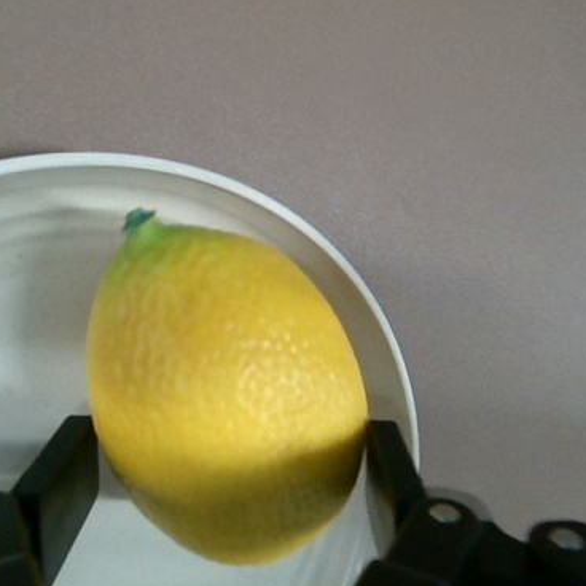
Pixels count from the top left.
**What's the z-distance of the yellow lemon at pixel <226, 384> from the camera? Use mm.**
122 mm

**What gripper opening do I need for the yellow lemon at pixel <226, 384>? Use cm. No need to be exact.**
6 cm

